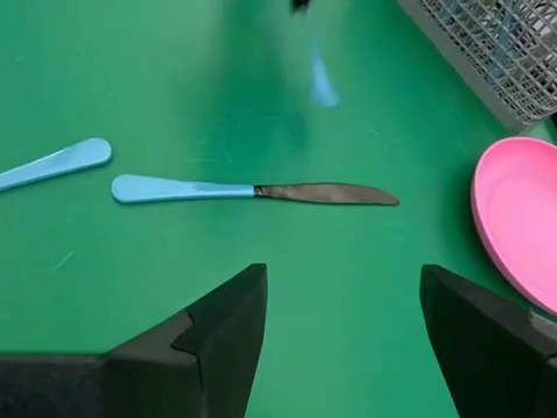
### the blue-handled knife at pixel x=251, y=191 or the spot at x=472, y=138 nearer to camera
the blue-handled knife at pixel x=251, y=191

